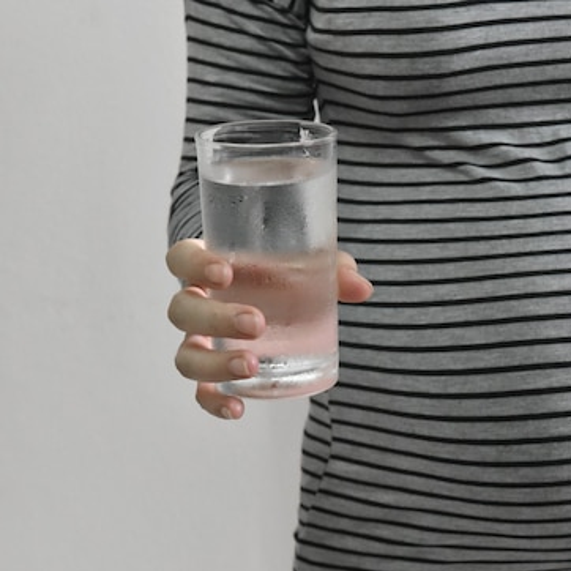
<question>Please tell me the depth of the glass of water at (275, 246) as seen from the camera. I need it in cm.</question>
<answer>89.6 centimeters</answer>
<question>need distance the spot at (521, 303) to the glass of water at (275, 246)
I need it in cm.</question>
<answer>19.7 centimeters</answer>
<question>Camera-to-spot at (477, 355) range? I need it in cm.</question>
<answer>105.3 centimeters</answer>
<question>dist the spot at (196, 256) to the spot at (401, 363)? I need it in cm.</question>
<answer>18.6 centimeters</answer>
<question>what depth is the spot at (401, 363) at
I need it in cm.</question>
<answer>106.8 centimeters</answer>
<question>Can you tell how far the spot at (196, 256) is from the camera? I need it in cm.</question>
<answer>91.6 centimeters</answer>
